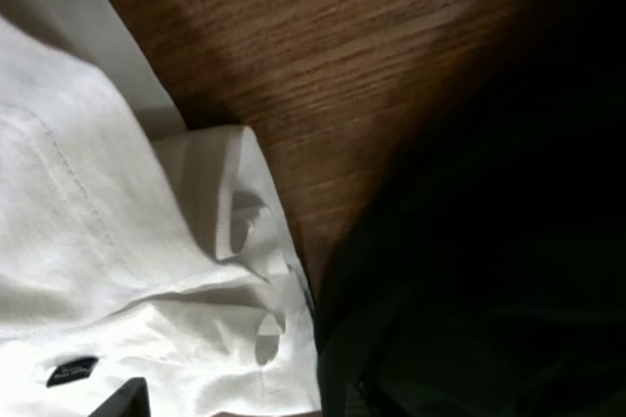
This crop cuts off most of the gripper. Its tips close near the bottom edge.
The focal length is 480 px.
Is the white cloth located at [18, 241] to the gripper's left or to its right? left
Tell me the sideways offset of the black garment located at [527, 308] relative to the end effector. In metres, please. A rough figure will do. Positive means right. 0.06
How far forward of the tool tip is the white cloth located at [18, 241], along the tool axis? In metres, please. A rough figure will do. 0.04
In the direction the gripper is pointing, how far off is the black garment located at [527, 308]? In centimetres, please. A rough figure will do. 2
